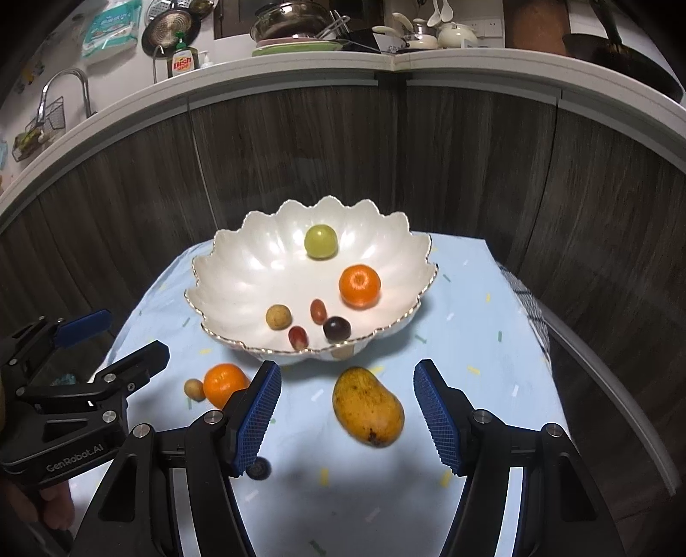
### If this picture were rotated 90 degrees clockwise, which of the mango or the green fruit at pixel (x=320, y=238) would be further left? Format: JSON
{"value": "the mango"}

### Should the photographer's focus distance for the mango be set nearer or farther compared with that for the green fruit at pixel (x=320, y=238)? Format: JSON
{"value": "nearer"}

